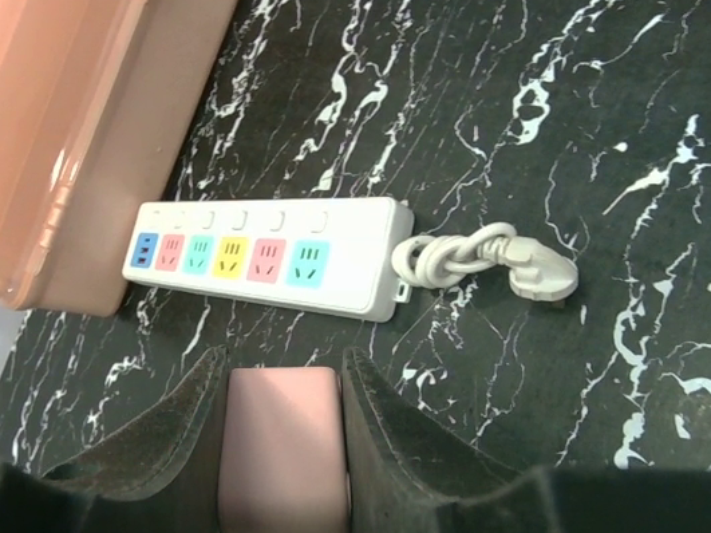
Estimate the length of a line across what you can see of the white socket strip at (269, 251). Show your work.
Physical size ≈ 7.9 cm
Endpoints: (262, 302), (278, 200)
Size in pixels = √((278 − 262)² + (302 − 200)²) = 103 px
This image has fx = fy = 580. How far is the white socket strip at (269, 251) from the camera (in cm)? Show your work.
Depth = focal length × physical size / size in pixels = 580 × 7.9 / 103 = 44.5 cm
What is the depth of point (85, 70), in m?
0.509
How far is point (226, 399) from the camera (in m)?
0.122
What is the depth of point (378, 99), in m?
0.445
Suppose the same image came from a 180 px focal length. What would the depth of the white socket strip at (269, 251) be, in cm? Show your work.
Depth = focal length × physical size / size in pixels = 180 × 7.9 / 103 = 13.8 cm
